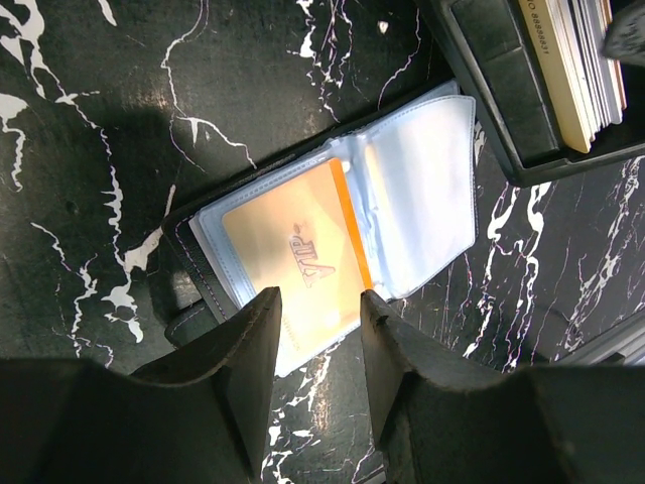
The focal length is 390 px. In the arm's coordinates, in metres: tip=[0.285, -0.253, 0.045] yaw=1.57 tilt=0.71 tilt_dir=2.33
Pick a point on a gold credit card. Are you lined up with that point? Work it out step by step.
Gold credit card: at (294, 236)
Going straight down, the gripper lands at: (289, 272)
Error right in the picture ≈ 0.002 m
Error up in the picture ≈ 0.016 m
Picture right, in the arm's axes = (cos(yaw), sin(yaw)) = (cos(1.57), sin(1.57)) = (0.001, 1.000)
Picture up, in the arm's axes = (-sin(yaw), cos(yaw)) = (-1.000, 0.001)
Move = error right × picture right + error up × picture up = 0.002 × (0.001, 1.000) + 0.016 × (-1.000, 0.001) = (-0.016, 0.002) m
Target = tip + move = (0.285, -0.253) + (-0.016, 0.002) = (0.269, -0.251) m
Length of the move = √((-0.016)² + 0.002²) = 0.016 m
Lined up (within 0.02 m)? 0.016 < 0.02, so yes
